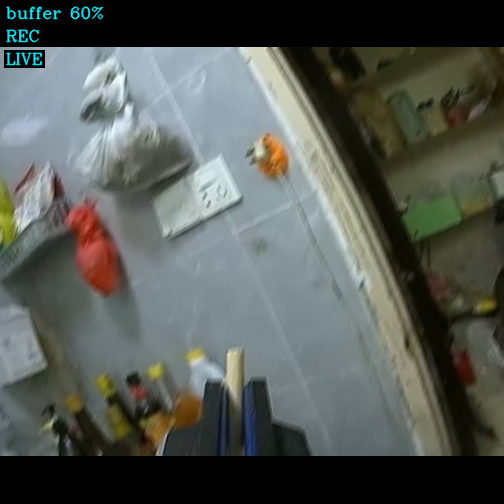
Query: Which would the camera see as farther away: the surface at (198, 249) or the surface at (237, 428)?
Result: surface at (198, 249)
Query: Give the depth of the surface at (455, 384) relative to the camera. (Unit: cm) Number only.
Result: 135.6
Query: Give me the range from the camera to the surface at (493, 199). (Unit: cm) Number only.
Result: 158.8
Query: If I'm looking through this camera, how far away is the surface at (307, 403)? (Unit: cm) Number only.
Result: 72.2
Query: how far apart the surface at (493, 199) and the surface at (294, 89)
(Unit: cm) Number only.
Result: 135.4
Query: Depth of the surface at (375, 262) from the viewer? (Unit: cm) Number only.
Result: 65.3
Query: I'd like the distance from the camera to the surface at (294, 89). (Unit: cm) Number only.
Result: 66.7
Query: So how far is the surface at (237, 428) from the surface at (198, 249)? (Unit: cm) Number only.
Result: 66.3
